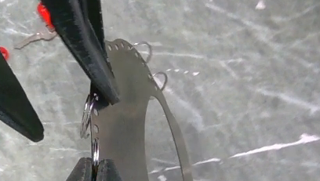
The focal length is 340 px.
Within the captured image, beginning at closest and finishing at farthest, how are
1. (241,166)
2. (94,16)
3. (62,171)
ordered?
(94,16)
(62,171)
(241,166)

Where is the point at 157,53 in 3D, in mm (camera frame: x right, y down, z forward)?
(-5, -42, 402)

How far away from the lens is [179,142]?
351 mm

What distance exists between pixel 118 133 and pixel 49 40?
0.245m

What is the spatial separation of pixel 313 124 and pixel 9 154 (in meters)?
0.323

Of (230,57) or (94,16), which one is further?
(230,57)

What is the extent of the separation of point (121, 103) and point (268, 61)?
0.272 metres

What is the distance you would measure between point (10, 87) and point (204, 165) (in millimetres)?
229

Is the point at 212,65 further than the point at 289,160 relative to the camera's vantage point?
Yes

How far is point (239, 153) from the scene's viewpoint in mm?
360

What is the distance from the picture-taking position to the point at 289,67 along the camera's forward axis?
0.422 metres

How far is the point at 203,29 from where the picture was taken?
16.87 inches

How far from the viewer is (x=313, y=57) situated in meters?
0.434

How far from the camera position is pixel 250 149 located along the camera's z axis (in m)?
0.365

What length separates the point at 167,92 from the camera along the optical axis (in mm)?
380

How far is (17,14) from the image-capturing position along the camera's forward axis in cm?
39.7

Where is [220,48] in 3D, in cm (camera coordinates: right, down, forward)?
(6.9, -4.9, 42.0)
